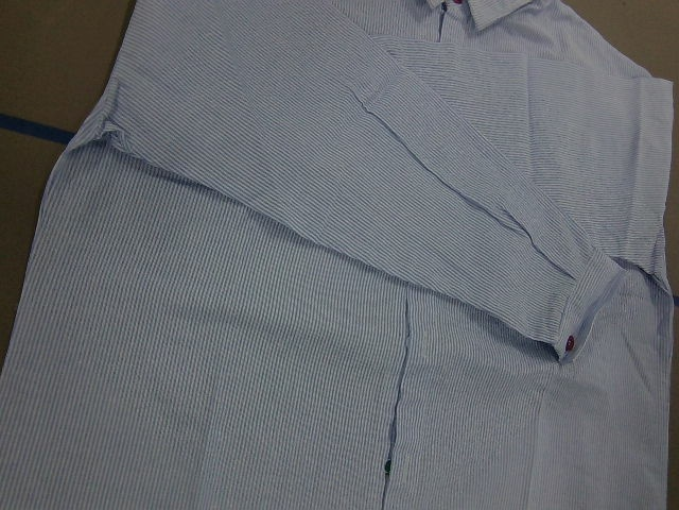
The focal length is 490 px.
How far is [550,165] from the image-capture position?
1.521ft

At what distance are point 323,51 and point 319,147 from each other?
8.5 centimetres

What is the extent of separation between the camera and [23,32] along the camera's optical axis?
0.339 metres

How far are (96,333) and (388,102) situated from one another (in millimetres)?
287

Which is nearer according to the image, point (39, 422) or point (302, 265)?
point (39, 422)

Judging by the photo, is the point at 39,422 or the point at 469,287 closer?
the point at 39,422

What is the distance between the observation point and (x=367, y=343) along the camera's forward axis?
0.372m

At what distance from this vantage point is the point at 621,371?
0.448 m

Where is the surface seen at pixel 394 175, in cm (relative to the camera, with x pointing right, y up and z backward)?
(4.5, 6.8, -40.8)

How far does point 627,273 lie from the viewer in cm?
47.2

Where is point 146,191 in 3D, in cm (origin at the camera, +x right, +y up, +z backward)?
(-13.5, 4.6, -34.7)

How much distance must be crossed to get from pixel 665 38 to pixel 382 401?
0.525m

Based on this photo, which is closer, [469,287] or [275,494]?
[275,494]

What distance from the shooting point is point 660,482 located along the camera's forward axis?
0.442m

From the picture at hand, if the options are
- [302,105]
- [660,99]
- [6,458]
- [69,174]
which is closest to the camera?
[6,458]

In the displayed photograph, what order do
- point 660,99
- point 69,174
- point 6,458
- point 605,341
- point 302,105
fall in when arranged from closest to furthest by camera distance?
point 6,458 → point 69,174 → point 302,105 → point 605,341 → point 660,99

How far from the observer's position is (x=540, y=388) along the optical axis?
1.363 ft

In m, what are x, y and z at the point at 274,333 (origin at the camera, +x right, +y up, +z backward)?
(-0.047, -0.054, -0.353)

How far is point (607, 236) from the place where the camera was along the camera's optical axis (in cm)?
46.8

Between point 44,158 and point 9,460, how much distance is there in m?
0.191

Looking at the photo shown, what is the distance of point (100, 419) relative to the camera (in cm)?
31.2

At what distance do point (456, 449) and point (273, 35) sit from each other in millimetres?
359

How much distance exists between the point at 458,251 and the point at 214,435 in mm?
237
